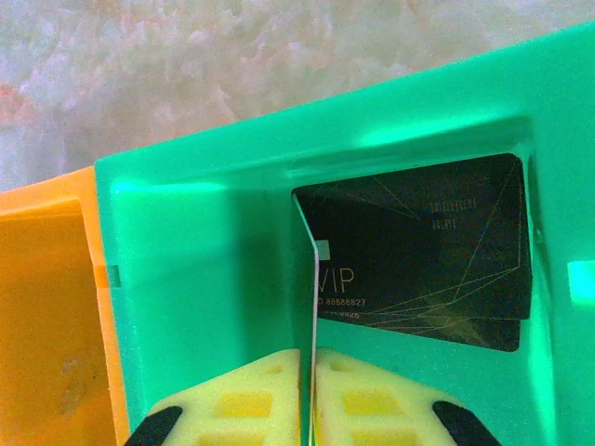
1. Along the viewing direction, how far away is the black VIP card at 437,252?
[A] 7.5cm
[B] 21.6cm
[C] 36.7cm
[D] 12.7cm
D
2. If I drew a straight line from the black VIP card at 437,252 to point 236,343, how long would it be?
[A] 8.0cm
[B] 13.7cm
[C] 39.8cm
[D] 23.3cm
A
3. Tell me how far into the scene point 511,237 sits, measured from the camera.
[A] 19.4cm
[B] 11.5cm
B
